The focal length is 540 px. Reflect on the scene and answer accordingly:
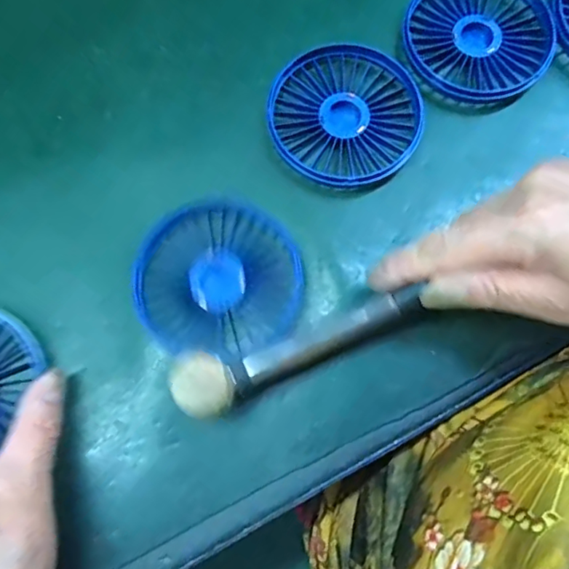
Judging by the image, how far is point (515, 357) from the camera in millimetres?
287

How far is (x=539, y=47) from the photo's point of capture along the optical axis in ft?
1.058

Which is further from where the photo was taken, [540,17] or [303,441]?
[540,17]

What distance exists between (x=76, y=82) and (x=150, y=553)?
267mm

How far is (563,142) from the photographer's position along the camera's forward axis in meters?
0.319

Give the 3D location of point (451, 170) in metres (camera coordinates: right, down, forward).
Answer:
(0.098, -0.067, 0.317)

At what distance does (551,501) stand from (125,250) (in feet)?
0.773

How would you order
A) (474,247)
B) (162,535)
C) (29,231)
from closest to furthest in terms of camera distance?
1. (474,247)
2. (162,535)
3. (29,231)

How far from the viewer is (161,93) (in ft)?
1.056

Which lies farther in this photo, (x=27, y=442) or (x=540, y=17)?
(x=540, y=17)

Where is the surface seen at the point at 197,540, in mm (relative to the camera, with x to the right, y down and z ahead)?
(-44, 128, 272)

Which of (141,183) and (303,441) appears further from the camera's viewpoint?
(141,183)

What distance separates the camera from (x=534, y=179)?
0.772ft

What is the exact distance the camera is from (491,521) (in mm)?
200

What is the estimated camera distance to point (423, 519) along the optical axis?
0.229 metres

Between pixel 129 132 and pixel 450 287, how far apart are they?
0.659 feet

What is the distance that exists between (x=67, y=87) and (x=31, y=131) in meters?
0.034

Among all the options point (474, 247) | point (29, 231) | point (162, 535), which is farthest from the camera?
point (29, 231)

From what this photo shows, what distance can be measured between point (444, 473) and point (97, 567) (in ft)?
0.573

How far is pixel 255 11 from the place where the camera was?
13.48 inches

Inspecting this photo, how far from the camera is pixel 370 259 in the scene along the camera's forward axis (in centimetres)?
30.3

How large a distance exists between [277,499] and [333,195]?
16.8 cm

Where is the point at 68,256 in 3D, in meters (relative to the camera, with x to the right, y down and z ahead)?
(-0.121, -0.016, 0.301)
